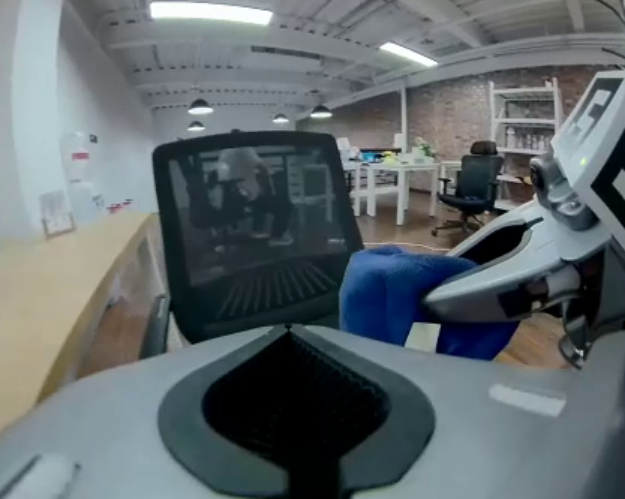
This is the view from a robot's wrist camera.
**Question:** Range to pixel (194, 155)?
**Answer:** ~46.1 centimeters

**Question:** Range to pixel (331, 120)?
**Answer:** ~519.7 centimeters

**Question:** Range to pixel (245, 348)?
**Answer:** ~8.7 centimeters

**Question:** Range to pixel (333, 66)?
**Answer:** ~365.1 centimeters

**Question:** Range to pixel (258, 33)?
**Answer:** ~238.6 centimeters

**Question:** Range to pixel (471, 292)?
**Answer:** ~13.0 centimeters

